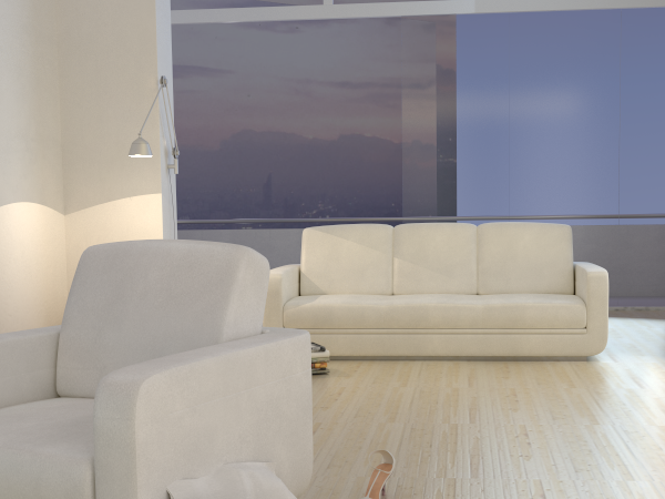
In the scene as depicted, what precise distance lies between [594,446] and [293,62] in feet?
38.1

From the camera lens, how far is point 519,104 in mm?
9111

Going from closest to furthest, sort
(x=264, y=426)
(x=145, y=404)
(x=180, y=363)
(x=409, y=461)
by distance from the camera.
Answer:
(x=145, y=404) → (x=180, y=363) → (x=264, y=426) → (x=409, y=461)

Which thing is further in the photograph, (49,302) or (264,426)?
(49,302)

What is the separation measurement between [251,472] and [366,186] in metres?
13.1

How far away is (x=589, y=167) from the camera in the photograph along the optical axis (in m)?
9.04

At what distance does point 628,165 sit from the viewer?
8997 mm

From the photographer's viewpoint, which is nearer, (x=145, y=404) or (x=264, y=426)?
(x=145, y=404)

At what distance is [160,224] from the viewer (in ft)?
22.7

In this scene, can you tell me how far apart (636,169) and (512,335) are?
360 centimetres

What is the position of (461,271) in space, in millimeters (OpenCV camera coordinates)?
(876, 148, 6648)

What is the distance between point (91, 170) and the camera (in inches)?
274

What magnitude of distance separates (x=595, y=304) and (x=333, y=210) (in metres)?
9.40

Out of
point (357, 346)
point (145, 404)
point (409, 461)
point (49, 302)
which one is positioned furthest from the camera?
point (49, 302)

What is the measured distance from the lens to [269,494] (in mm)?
2583

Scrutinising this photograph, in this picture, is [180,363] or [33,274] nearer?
[180,363]

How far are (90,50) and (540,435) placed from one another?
14.5 ft

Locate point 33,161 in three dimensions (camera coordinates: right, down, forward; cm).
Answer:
(-196, -57, 654)

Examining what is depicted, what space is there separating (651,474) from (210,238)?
772cm

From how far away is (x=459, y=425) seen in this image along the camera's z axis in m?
4.27

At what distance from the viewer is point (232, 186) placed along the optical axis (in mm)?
14274

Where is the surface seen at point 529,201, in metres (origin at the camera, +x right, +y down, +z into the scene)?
(1.83, -0.45, 9.13)

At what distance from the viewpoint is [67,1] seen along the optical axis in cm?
694
